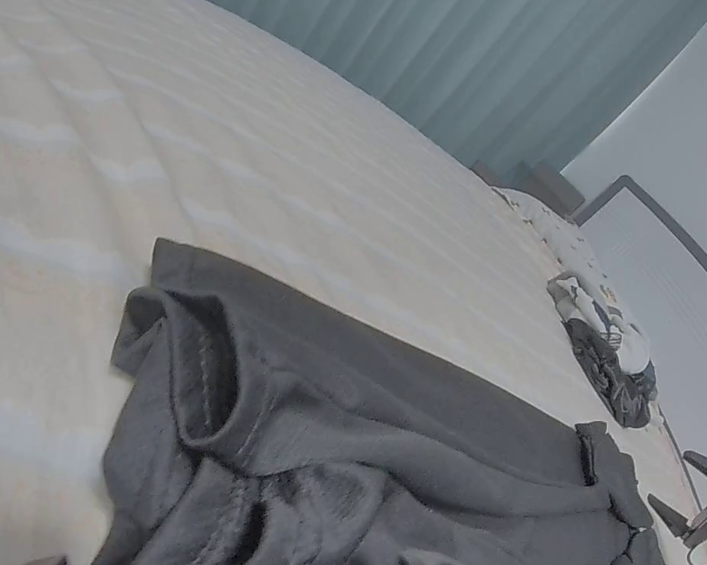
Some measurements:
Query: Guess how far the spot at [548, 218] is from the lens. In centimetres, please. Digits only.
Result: 141.6
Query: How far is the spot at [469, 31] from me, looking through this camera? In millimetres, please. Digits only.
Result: 1482
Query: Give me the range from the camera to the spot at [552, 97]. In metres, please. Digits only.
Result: 1.730
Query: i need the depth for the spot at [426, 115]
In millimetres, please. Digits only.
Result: 1684
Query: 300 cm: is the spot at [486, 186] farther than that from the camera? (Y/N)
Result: N
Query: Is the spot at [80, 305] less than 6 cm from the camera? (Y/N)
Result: N
